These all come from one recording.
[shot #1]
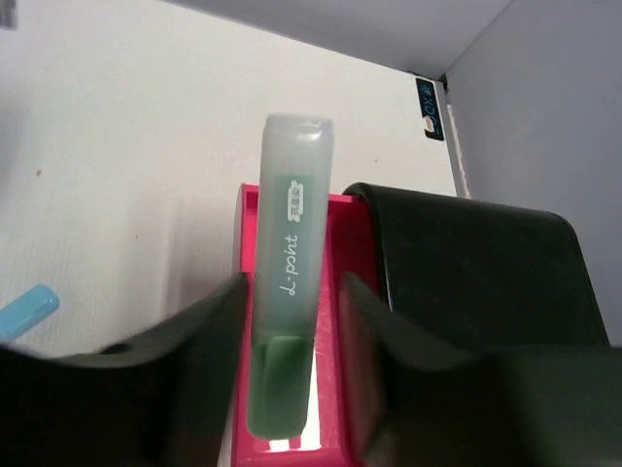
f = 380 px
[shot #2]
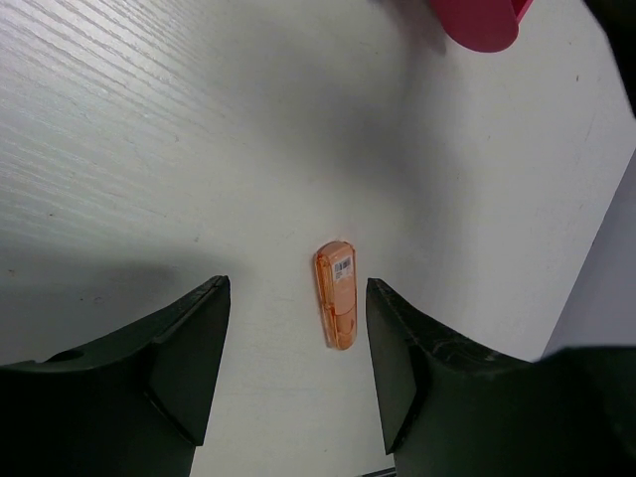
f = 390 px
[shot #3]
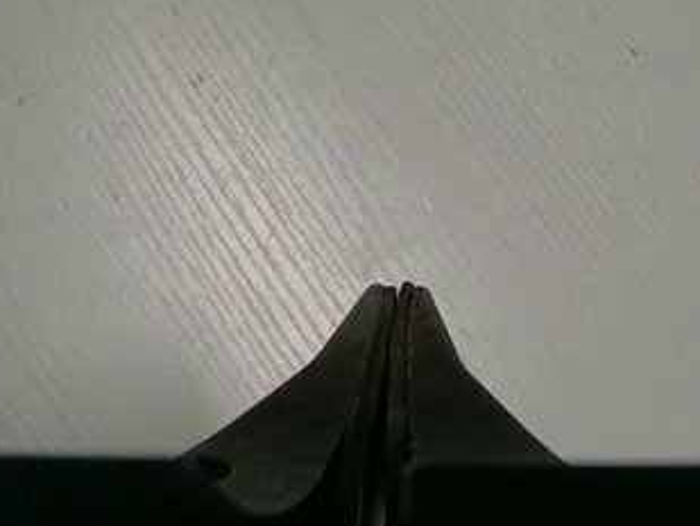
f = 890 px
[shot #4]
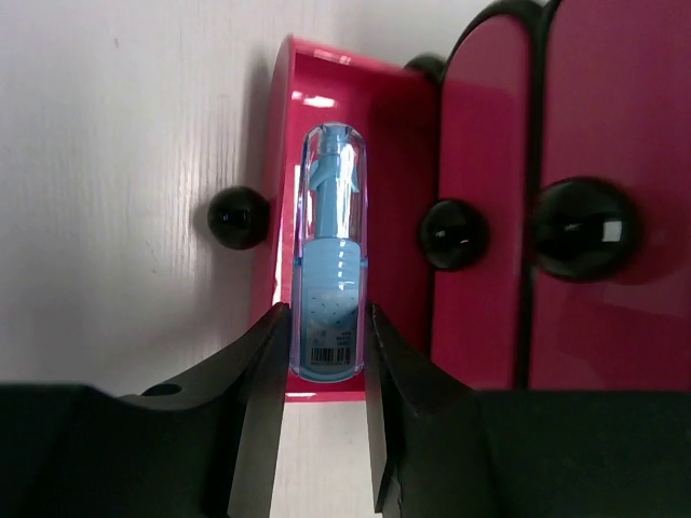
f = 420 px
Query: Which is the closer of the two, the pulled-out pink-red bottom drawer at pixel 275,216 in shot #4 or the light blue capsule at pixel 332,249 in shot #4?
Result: The light blue capsule
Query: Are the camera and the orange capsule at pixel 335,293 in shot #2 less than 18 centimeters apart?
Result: No
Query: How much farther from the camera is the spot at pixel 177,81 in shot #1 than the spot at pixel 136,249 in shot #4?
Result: 21.8 centimeters
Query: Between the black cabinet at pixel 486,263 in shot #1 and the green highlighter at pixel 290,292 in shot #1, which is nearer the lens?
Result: The green highlighter
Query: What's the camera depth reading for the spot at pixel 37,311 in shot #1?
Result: 29.5 centimeters
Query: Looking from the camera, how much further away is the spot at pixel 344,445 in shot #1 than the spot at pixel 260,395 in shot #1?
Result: 9.8 centimeters
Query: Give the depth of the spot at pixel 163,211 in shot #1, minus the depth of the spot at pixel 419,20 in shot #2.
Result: 12.7 centimeters
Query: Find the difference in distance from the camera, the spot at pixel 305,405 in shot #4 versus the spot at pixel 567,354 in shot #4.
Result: 11.7 centimeters
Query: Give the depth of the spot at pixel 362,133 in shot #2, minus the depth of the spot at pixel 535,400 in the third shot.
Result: -4.9 centimeters
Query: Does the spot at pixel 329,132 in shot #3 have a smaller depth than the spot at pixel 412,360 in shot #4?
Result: No
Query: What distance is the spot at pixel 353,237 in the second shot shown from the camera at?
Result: 26.6 centimeters
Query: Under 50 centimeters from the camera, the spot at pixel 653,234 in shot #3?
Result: Yes
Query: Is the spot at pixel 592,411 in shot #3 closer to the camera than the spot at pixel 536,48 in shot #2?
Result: Yes
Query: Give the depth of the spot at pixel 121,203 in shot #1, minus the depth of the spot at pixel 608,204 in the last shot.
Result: 24.8 centimeters
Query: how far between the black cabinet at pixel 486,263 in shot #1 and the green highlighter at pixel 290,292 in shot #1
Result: 18.0 centimeters
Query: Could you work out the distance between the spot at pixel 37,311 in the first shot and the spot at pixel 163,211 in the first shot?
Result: 13.4 centimeters
